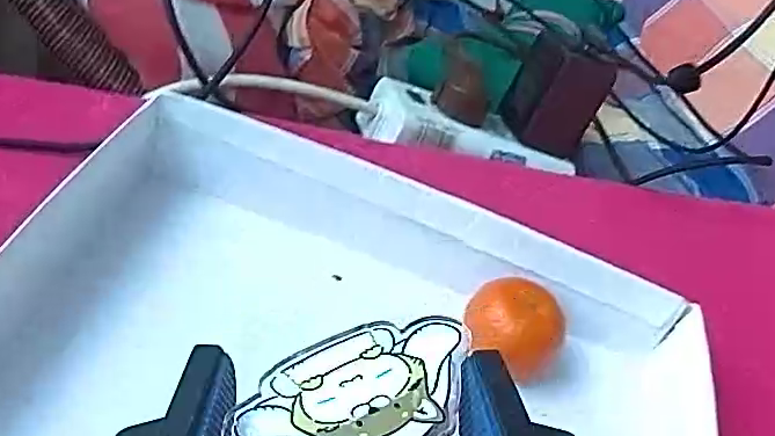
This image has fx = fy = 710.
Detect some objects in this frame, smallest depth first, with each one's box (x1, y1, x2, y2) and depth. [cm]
1. orange fruit: [463, 277, 565, 382]; 26.2 cm
2. white power strip: [356, 78, 576, 174]; 38.3 cm

